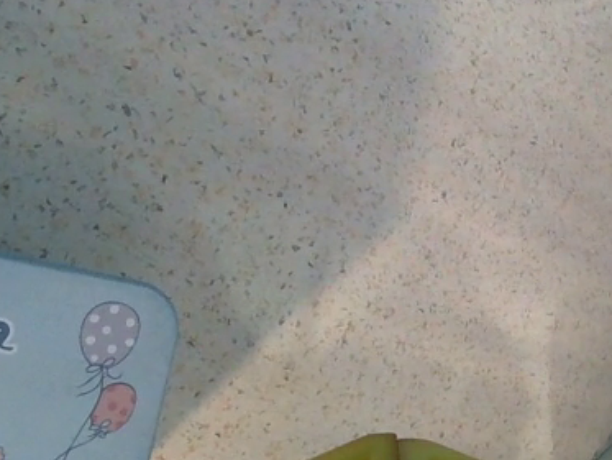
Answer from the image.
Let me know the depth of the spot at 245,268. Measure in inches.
Approx. 11.3 in.
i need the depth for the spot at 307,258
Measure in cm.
Approx. 30.8 cm.
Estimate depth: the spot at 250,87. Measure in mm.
Approx. 285 mm.
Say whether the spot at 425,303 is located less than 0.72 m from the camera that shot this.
Yes.
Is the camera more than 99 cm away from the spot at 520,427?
No.
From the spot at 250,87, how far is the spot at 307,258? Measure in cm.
Approx. 8.3 cm.
